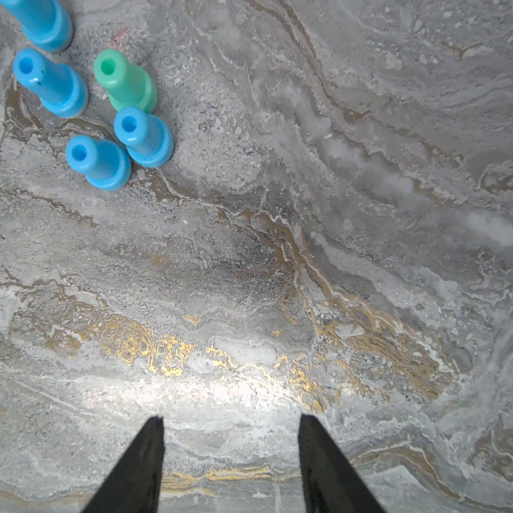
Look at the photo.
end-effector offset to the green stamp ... Left 2 inches, up 4 inches, forward 4 inches
